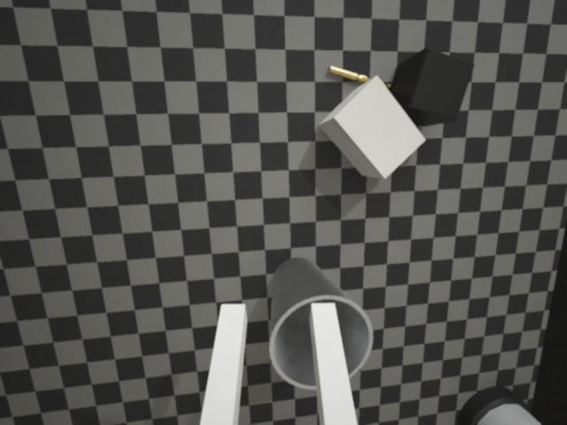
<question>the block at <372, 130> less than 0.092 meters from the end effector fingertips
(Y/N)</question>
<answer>N</answer>
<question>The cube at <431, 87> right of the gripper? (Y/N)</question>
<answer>Y</answer>
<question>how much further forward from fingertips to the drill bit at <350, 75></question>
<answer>approximately 0.198 meters</answer>
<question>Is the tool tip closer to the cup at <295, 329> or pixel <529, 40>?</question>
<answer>the cup at <295, 329></answer>
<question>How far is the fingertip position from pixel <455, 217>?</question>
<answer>approximately 0.257 meters</answer>
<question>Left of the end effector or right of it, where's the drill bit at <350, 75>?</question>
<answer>right</answer>
